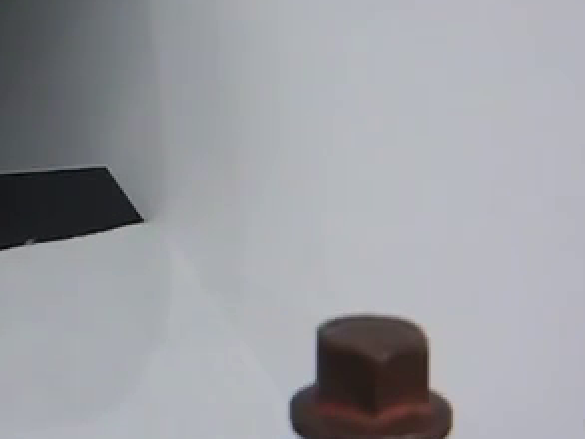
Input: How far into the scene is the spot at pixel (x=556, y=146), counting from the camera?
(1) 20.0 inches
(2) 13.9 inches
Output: (1)
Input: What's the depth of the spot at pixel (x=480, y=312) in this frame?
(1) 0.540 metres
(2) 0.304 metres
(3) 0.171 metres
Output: (1)
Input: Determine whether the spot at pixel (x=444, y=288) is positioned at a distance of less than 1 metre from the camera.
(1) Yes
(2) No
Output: (1)
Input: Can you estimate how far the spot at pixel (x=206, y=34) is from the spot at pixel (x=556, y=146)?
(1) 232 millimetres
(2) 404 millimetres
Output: (1)
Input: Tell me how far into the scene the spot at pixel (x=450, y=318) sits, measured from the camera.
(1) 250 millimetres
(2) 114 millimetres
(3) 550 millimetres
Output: (3)
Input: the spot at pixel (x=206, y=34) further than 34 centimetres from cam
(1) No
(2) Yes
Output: (2)
